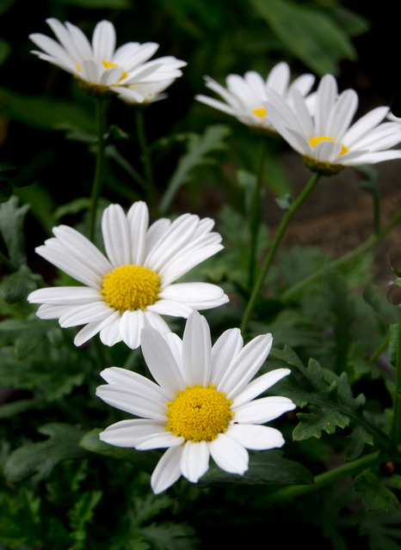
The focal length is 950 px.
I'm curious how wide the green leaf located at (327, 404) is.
1.8 centimetres.
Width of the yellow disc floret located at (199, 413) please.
1.4 centimetres.
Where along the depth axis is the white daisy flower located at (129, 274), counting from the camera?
22.0 centimetres.
